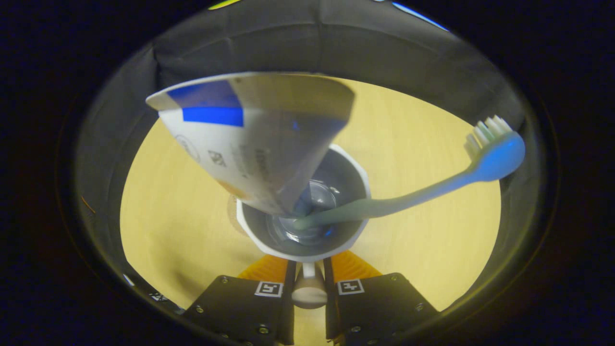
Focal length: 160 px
- Find the distance between pixel (273, 283) and the camera. Report lengths in millimeters.
- 62 millimeters
- In this picture, how far from the camera is pixel (377, 263)? Report lengths in millimeters.
- 149 millimeters
- camera to pixel (192, 188) distance pls
Report lengths in millimeters.
- 177 millimeters
- By what amount is pixel (421, 162) deeper than pixel (416, 212)? Report lengths in millimeters.
- 37 millimeters
- What's the camera depth reading for pixel (418, 266)? Report lengths in millimeters.
- 139 millimeters
